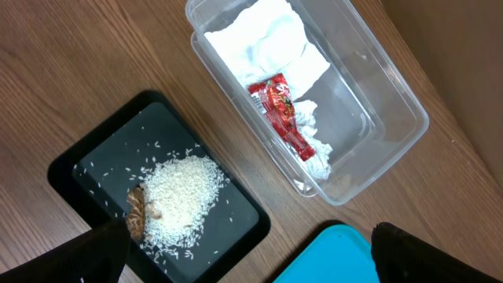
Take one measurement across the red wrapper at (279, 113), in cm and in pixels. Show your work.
Physical span ≈ 11.3 cm
Endpoints: (265, 80), (295, 150)
Span in the image = √((295 − 265)² + (150 − 80)²) = 76 px
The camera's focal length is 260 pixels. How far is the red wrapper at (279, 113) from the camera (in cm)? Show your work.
Distance from the camera = focal length × physical span ÷ span in the image = 260 × 11.3 ÷ 76 = 38.7 cm
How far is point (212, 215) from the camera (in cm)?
39.6
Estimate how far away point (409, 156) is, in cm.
45.8
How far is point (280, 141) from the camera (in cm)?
32.9
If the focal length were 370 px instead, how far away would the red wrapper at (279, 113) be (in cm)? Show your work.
Distance from the camera = focal length × physical span ÷ span in the image = 370 × 11.3 ÷ 76 = 55.0 cm
